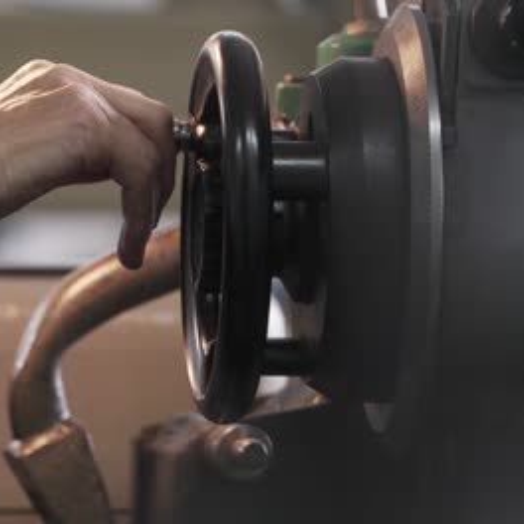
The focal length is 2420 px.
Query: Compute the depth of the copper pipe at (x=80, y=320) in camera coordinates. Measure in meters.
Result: 1.79 meters
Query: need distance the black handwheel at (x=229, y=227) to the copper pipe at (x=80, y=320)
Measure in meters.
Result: 0.47 meters
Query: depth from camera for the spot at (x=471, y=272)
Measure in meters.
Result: 1.35 meters
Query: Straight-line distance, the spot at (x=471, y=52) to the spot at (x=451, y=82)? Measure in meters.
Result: 0.02 meters
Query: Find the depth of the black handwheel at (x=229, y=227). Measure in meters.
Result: 1.34 meters
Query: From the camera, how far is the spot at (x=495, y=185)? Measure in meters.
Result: 1.35 meters
